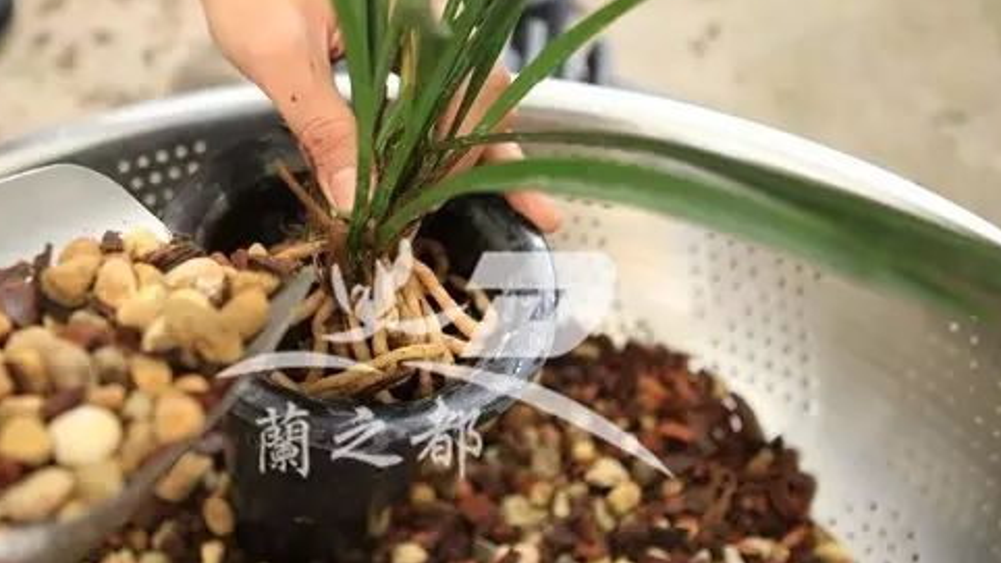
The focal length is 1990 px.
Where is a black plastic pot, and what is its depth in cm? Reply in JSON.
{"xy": [343, 483], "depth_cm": 70.7}
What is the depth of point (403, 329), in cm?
66.9
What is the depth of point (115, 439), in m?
0.536
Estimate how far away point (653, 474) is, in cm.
81.0
